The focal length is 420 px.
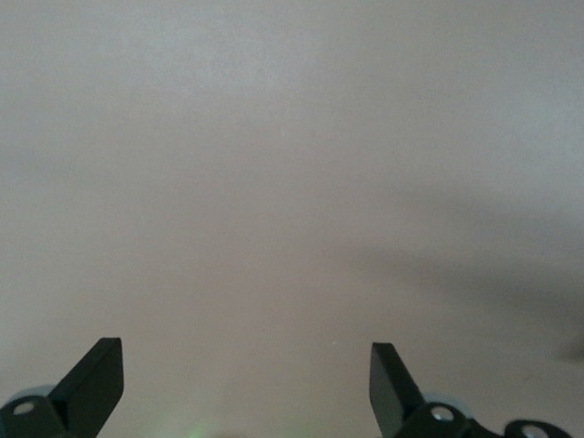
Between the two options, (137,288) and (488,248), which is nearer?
(488,248)

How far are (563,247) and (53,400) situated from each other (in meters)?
0.627

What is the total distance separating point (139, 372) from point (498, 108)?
67.7 cm

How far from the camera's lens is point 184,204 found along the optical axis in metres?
0.628

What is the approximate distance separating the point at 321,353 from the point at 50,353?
47.5cm

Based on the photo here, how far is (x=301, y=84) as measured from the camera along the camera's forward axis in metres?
0.569

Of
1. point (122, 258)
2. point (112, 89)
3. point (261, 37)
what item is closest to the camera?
point (261, 37)

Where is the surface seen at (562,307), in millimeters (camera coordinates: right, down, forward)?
(369, 120, 590)

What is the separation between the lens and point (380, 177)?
583 mm

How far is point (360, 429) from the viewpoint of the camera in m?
0.668

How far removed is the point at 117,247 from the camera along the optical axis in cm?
65.8

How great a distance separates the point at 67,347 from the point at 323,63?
2.058ft

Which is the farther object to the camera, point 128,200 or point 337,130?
point 128,200

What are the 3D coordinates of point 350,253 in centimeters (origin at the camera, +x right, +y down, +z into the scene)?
(8.3, 5.0, 61.1)

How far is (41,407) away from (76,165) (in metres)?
0.610

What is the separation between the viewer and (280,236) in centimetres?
61.9

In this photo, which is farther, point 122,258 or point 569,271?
point 122,258

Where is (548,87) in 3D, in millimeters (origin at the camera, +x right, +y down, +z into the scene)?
(320, -165, 533)

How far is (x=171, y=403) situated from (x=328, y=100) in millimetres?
555

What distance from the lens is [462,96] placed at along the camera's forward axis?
0.548 m

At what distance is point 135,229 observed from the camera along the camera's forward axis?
2.124 ft

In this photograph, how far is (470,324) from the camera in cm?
61.1

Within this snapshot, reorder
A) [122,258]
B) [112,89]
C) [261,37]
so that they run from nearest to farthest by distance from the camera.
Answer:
[261,37] < [112,89] < [122,258]
